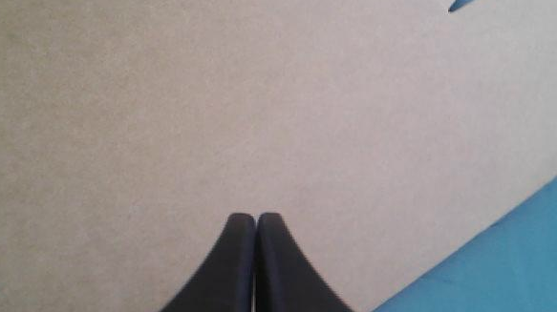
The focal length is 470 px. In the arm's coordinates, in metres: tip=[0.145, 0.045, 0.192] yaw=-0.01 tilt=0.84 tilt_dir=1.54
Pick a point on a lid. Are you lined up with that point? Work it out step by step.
Lid: at (184, 87)
Going straight down, the gripper lands at: (241, 302)
Offset right in the picture ≈ -0.036 m
Offset up in the picture ≈ 0.116 m
Picture right, in the arm's axes = (cos(yaw), sin(yaw)) = (cos(-0.01), sin(-0.01)) = (1.000, -0.010)
Picture up, in the arm's axes = (-sin(yaw), cos(yaw)) = (0.010, 1.000)
Move = offset right × picture right + offset up × picture up = -0.036 × (1.000, -0.010) + 0.116 × (0.010, 1.000) = (-0.035, 0.116) m
Goal = tip + move = (0.145, 0.045) + (-0.035, 0.116) = (0.110, 0.161) m
Length of the move = √((-0.035)² + 0.116²) = 0.121 m
Lined up (within 0.02 m)? 0.121 ≥ 0.02, so no
